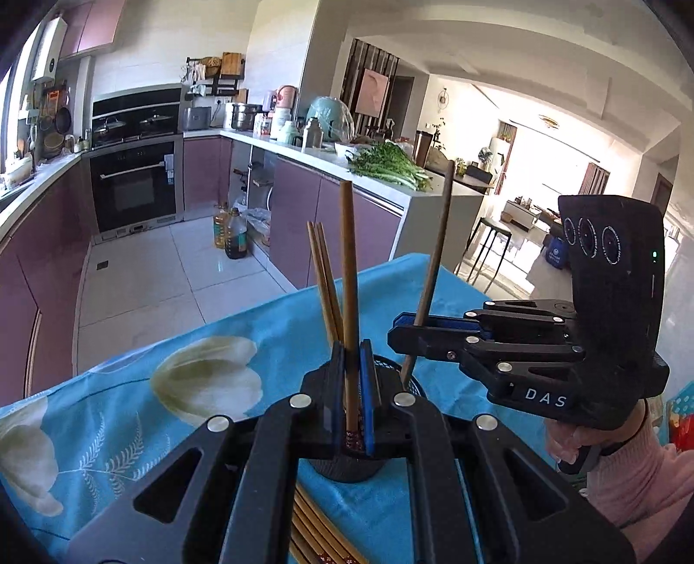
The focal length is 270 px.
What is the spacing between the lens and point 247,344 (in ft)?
0.975

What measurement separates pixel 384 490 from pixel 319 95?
196.6 cm

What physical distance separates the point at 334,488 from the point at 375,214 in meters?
0.745

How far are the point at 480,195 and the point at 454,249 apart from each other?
27.4 cm

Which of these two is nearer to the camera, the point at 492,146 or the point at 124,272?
the point at 124,272

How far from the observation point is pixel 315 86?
1.433 meters

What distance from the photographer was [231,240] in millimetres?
1638

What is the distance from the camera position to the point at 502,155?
4.828m

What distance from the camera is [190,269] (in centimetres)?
151.3

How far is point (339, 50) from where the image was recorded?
133.6 centimetres

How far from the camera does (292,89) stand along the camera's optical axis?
135.1 cm

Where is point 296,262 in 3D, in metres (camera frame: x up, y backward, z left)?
(0.091, -1.316, 0.267)

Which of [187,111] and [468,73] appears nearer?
[187,111]

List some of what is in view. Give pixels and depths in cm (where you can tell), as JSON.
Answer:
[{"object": "dark stick", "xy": [436, 252]}, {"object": "light bamboo chopstick", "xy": [347, 269], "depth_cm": 13.1}, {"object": "blue flowered cloth", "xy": [195, 391], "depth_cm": 23.1}, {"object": "black mesh holder", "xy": [347, 471]}]

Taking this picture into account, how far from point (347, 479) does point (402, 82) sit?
461.6cm

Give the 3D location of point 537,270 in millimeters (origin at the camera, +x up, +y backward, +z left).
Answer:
(140, -2958, -2527)

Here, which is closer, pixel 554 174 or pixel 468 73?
pixel 468 73

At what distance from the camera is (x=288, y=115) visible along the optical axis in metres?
1.461
